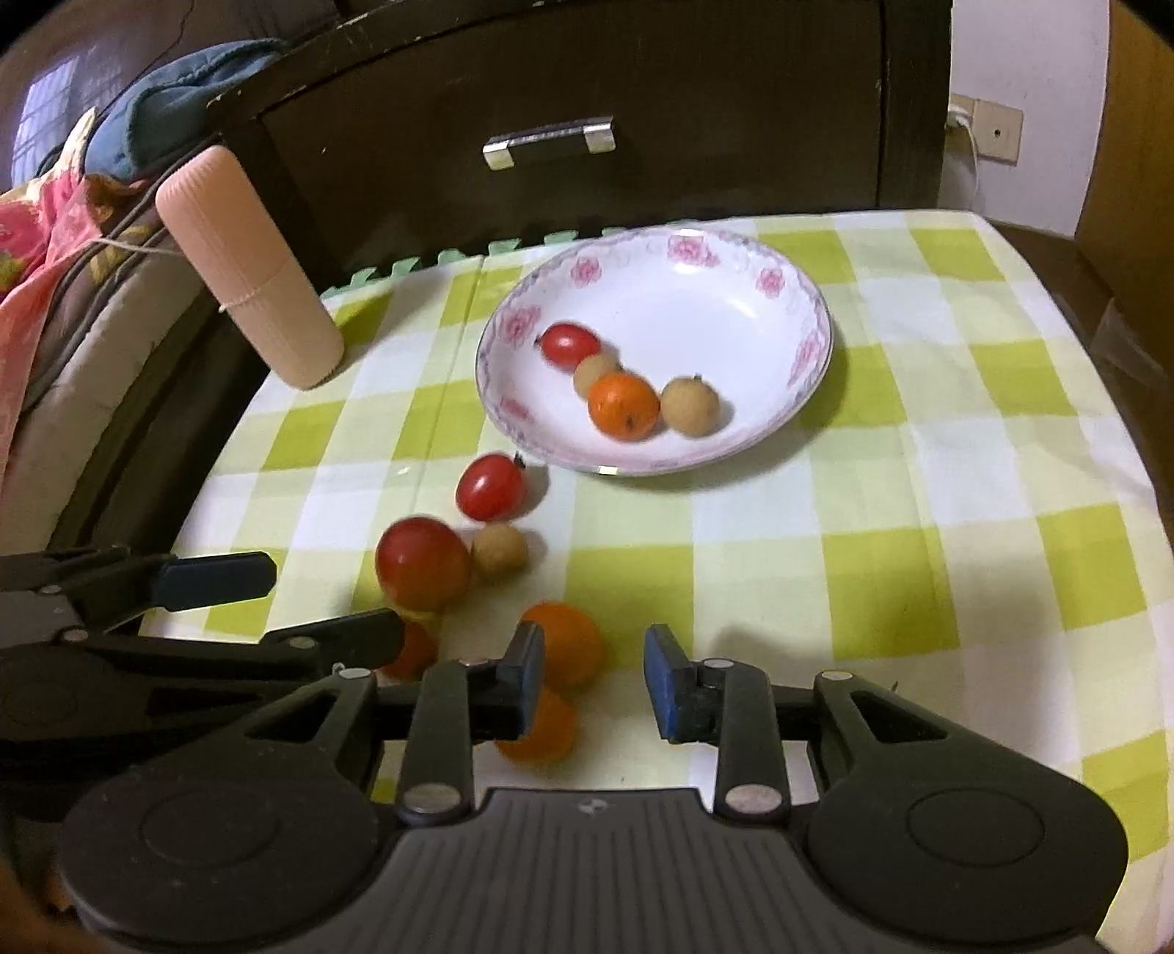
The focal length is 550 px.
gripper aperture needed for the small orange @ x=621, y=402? 1.3 inches
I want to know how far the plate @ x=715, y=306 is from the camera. 11.6 inches
